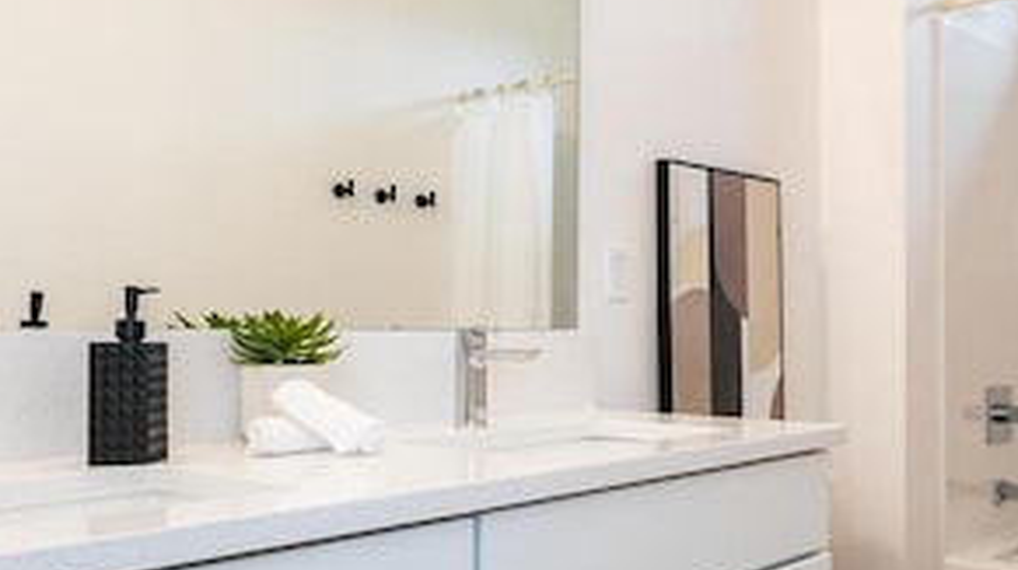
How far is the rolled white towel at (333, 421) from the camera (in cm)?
132.0
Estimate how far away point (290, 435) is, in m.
1.313
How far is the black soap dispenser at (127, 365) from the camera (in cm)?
122.7
